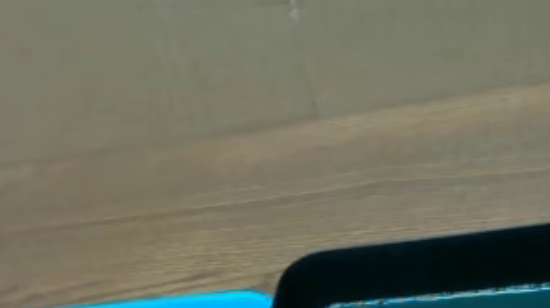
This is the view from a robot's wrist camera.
> How far away does the spot at (x=336, y=157) sit from the point where this was shot? I need it in inches.
approx. 22.5 inches
> What depth would a depth sensor at the camera report for the spot at (x=327, y=87)? I need it in inches.
approx. 25.5 inches
> The spot at (x=440, y=43) is how far from the camera? I need it in inches.
approx. 23.5 inches
> Let me know the depth of the spot at (x=408, y=148). I need it in inches.
approx. 21.5 inches
